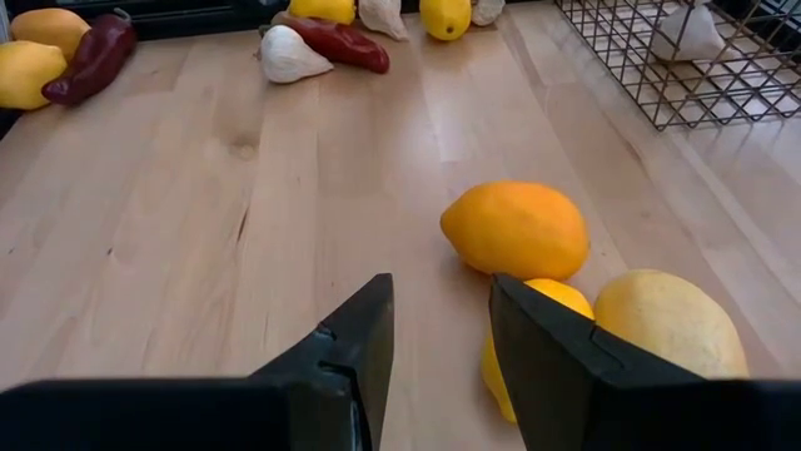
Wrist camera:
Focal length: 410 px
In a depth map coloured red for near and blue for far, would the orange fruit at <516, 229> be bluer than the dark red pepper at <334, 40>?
no
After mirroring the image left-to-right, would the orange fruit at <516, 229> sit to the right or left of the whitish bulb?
left
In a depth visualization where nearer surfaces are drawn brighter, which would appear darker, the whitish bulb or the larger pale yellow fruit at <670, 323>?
the whitish bulb
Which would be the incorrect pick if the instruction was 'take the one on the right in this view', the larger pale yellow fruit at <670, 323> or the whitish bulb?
the whitish bulb
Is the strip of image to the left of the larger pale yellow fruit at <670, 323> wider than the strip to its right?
yes
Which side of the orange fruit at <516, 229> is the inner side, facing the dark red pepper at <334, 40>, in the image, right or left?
left
